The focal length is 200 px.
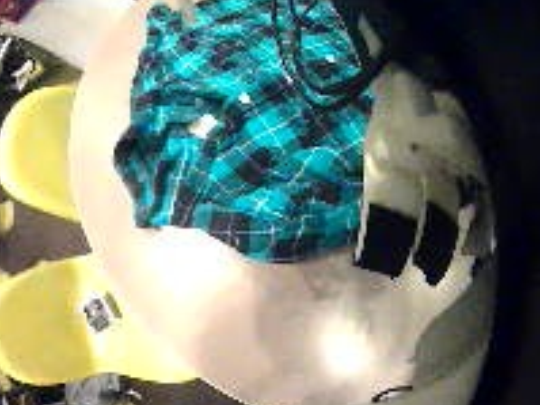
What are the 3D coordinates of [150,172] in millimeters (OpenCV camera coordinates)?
(-131, -42, 217)

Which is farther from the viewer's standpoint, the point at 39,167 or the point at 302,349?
the point at 39,167

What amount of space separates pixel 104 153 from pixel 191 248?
0.215m

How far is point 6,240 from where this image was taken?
939mm

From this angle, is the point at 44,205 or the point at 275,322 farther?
the point at 44,205

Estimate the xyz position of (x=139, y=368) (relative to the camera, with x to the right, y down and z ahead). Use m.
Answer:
(-0.351, 0.541, 0.427)

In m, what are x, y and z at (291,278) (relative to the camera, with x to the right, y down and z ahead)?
(0.026, 0.074, 0.219)

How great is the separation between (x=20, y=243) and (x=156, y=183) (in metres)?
2.413

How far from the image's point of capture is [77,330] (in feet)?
1.320

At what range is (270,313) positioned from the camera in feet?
0.690

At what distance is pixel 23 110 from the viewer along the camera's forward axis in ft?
0.856

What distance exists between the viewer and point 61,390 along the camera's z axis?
1.763ft

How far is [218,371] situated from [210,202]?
0.648 ft

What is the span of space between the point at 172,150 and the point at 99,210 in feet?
0.510

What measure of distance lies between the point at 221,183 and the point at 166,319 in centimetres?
17.6

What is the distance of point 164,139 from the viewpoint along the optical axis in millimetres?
225

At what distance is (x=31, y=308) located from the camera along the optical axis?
0.850ft

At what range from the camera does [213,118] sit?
0.248m

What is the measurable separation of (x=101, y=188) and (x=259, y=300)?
0.898 ft

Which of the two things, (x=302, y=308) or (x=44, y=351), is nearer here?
(x=302, y=308)

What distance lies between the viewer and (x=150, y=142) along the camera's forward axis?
0.222 meters
